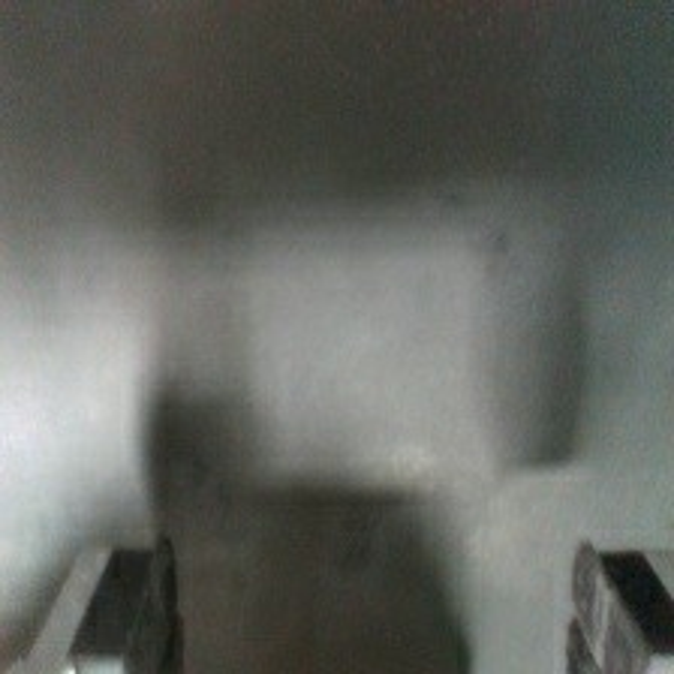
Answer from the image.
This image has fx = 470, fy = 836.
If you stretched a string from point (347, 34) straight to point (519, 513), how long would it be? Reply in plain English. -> ~2.4in
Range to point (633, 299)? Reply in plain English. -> Depth: 3.3in.
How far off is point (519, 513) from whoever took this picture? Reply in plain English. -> 3.7in, roughly.
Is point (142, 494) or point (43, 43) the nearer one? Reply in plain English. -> Looks like point (43, 43).
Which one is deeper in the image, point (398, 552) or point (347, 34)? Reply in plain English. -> Looks like point (398, 552).
